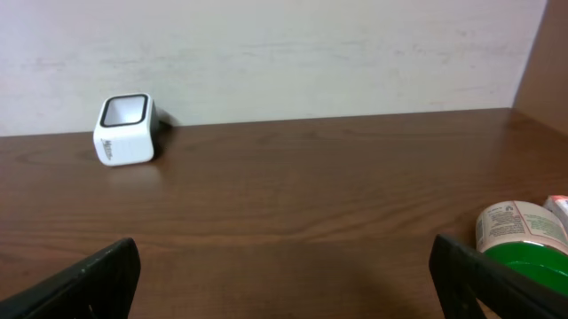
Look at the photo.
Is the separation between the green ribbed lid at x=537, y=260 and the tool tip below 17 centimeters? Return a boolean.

False

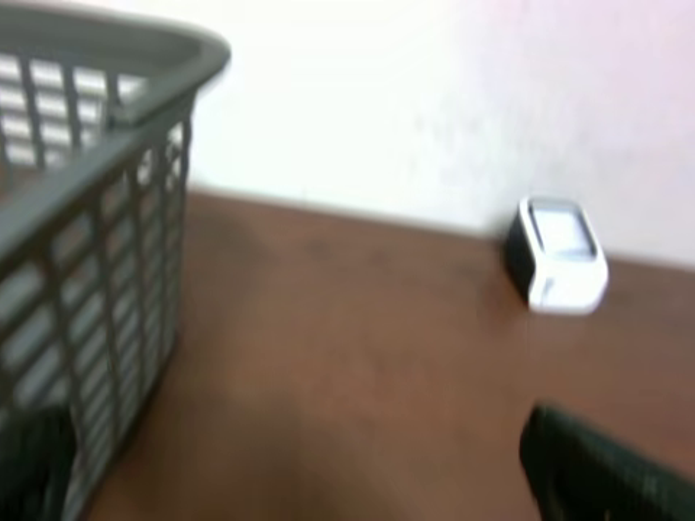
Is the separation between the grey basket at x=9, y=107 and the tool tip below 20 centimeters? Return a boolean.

False

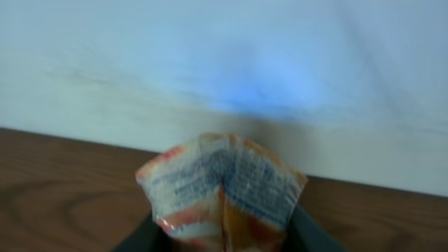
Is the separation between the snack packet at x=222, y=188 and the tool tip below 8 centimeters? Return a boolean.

True

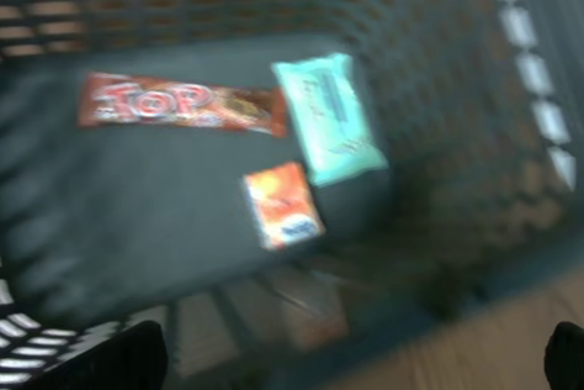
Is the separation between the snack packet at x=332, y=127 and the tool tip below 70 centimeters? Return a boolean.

True

